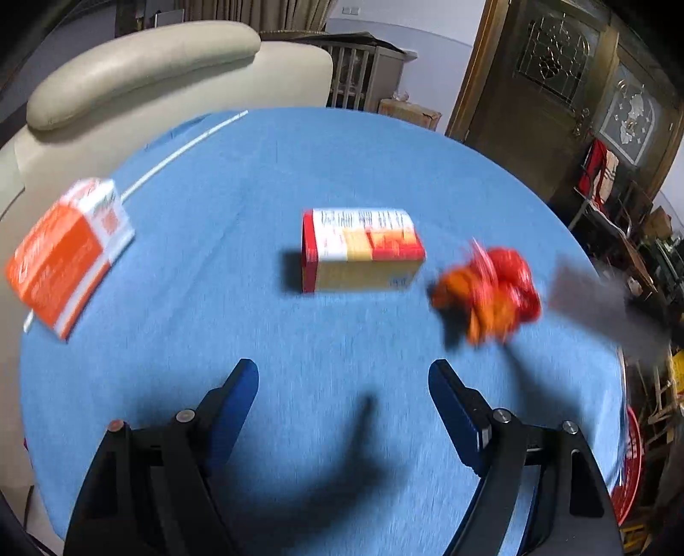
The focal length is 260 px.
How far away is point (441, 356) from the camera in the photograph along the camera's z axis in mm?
177

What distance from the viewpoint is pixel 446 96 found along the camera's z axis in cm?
169.8

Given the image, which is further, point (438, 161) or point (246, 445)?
point (438, 161)

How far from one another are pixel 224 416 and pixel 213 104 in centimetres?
60.2

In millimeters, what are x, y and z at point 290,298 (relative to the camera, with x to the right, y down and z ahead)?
(-37, 4, 189)

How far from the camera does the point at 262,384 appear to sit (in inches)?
5.87

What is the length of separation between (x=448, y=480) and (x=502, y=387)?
85 millimetres

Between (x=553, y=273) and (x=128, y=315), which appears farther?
(x=553, y=273)

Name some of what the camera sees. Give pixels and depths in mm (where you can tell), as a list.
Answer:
- wrapper (492, 287): 182 mm
- cream armchair (150, 77)
- red-and-yellow box (359, 250): 163 mm
- orange-and-white box (69, 252)

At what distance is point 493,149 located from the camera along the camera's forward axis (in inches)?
70.47

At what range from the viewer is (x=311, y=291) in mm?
186

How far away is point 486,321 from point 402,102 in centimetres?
233.8

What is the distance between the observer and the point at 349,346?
17.3 cm

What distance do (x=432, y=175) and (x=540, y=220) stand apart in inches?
8.68

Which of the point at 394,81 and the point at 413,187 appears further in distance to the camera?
the point at 394,81

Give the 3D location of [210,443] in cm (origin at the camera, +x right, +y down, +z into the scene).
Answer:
(-3.9, 4.5, 6.2)

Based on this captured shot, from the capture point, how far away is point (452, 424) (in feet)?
0.265

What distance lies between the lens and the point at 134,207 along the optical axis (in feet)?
0.756
